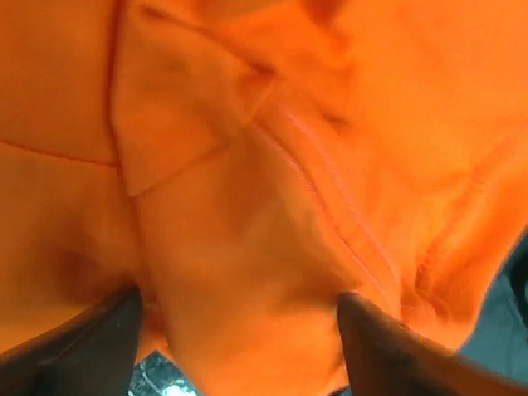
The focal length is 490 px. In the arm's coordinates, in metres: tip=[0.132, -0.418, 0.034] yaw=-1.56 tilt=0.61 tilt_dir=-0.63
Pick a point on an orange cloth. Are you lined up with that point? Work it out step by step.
Orange cloth: pixel (250, 128)
Spot straight below the gripper: (239, 306)
Offset right in the picture ≈ -0.001 m
Offset up in the picture ≈ 0.055 m
Picture right, in the arm's axes = (cos(yaw), sin(yaw)) = (cos(-1.56), sin(-1.56)) = (0.011, -1.000)
Picture up, in the arm's axes = (-sin(yaw), cos(yaw)) = (1.000, 0.011)
Move = offset right × picture right + offset up × picture up = -0.001 × (0.011, -1.000) + 0.055 × (1.000, 0.011) = (0.055, 0.002) m
New position = tip + move = (0.132, -0.418) + (0.055, 0.002) = (0.187, -0.416) m
Length of the move = √(0.055² + 0.002²) = 0.055 m
Lined up (within 0.02 m)? 0.055 ≥ 0.02, so no
